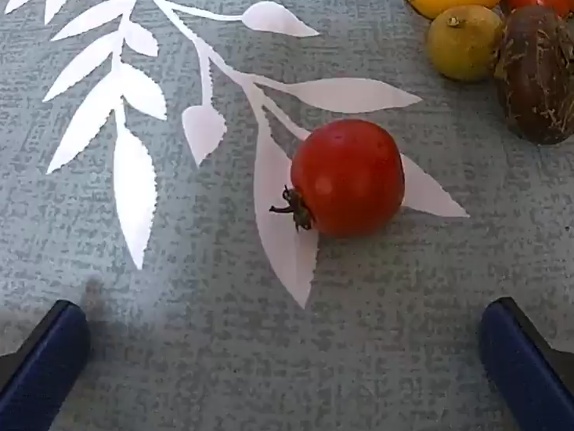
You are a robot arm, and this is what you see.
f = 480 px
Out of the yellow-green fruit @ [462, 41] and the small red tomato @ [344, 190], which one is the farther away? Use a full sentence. Of the yellow-green fruit @ [462, 41] and the small red tomato @ [344, 190], the more distant from the viewpoint is the yellow-green fruit.
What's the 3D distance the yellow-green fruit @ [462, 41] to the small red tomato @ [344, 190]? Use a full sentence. Measured point to point, the yellow-green fruit @ [462, 41] and the small red tomato @ [344, 190] are 70 mm apart.
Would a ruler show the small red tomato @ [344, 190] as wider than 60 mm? no
